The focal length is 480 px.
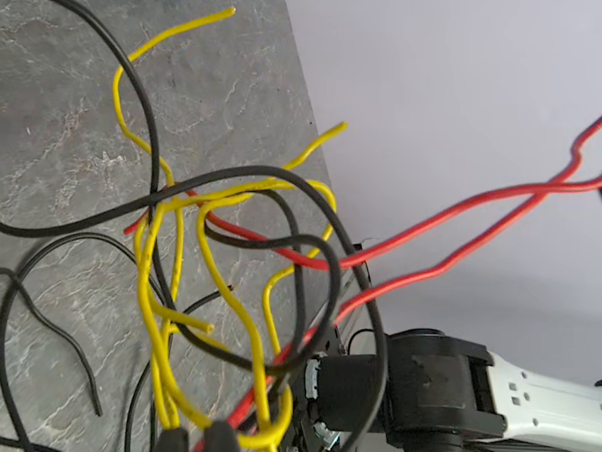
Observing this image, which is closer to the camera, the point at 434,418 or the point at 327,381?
the point at 434,418

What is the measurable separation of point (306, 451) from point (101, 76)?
330mm

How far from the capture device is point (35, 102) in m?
0.221

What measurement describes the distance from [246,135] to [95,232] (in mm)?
234

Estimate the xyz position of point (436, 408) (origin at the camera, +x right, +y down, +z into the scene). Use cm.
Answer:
(9.5, 12.7, 41.3)

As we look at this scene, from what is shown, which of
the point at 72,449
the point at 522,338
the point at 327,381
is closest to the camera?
the point at 72,449

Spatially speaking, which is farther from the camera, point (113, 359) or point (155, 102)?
point (155, 102)

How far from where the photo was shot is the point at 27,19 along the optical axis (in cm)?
22.2

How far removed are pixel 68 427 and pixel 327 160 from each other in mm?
583

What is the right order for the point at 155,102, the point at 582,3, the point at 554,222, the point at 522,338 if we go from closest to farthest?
1. the point at 155,102
2. the point at 582,3
3. the point at 554,222
4. the point at 522,338

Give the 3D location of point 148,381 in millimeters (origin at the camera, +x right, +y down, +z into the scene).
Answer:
(-90, 84, 274)

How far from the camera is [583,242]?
0.724 metres

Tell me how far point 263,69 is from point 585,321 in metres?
0.530

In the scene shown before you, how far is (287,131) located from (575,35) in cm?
36.2

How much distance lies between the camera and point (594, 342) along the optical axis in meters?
0.751

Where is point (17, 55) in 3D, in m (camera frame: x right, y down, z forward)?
(-0.144, -0.081, 0.213)

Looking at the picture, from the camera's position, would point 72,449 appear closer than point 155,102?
Yes

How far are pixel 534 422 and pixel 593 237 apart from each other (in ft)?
1.145

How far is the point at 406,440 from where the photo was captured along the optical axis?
16.98 inches

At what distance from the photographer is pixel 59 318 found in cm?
21.9

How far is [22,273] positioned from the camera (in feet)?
0.656

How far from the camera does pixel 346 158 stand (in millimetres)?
747

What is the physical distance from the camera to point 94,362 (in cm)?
23.7
